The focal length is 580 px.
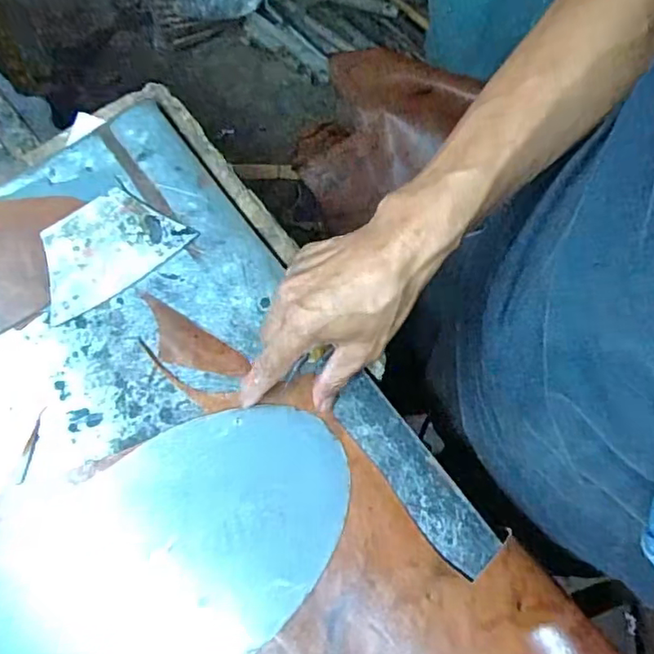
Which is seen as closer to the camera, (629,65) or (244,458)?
(629,65)

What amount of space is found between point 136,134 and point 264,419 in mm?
255

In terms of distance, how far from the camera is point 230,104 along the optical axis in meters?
1.619

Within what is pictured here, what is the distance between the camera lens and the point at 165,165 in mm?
463

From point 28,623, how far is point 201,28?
1.558m

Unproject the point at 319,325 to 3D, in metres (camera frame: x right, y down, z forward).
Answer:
(-0.005, -0.001, 0.350)

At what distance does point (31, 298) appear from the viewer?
42.9 cm

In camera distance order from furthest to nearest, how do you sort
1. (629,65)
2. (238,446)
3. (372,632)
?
(238,446)
(372,632)
(629,65)

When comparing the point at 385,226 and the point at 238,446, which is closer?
the point at 385,226

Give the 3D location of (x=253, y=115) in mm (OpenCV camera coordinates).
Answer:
(-208, -597, 1624)

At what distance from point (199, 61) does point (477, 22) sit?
0.753 metres

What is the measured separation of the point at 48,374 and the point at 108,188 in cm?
14.9

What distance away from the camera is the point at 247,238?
0.450 metres

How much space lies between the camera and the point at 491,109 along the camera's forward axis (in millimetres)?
340

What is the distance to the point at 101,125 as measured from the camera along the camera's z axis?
0.469 meters

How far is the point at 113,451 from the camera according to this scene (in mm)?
404

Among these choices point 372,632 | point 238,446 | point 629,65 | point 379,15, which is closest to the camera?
point 629,65

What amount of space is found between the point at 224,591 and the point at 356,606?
0.285 ft

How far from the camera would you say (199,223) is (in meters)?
0.452

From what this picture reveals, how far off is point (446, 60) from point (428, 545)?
1.439 metres

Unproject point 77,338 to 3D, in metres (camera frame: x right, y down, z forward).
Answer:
(-0.184, 0.009, 0.425)

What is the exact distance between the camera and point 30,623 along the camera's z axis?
0.365 meters
